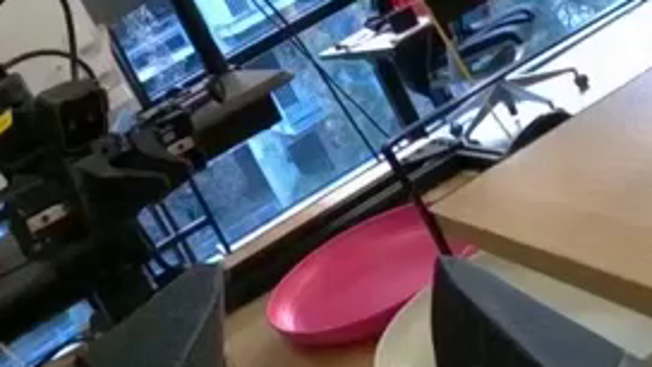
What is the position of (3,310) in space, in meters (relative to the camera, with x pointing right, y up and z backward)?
(-0.440, -0.173, -1.027)

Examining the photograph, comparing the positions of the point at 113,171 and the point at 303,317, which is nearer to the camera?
the point at 113,171

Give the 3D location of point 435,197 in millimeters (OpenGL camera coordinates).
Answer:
(108, -14, -802)

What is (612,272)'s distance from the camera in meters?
0.23

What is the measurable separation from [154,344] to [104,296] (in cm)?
70.9

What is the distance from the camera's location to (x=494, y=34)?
338.6cm

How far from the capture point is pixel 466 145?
2.782ft

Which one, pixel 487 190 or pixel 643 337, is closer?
pixel 487 190

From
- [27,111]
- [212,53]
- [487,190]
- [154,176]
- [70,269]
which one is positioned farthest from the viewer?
[212,53]

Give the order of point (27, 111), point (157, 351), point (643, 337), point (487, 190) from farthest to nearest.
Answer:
point (27, 111) → point (643, 337) → point (487, 190) → point (157, 351)

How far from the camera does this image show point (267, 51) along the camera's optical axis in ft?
11.60

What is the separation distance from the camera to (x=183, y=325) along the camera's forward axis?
8.1 centimetres

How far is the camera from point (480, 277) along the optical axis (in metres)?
0.10

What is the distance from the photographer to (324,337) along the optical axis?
588mm

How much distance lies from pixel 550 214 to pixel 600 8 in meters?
3.76

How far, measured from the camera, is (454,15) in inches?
98.47

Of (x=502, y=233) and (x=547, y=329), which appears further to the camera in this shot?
(x=502, y=233)

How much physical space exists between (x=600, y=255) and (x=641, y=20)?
3.86 metres

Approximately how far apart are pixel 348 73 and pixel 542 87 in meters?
0.95

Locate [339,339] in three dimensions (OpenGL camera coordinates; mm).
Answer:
(8, -115, -584)

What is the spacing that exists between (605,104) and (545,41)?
11.410 ft

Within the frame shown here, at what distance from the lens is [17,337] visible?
1.05m

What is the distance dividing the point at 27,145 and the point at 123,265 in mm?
164
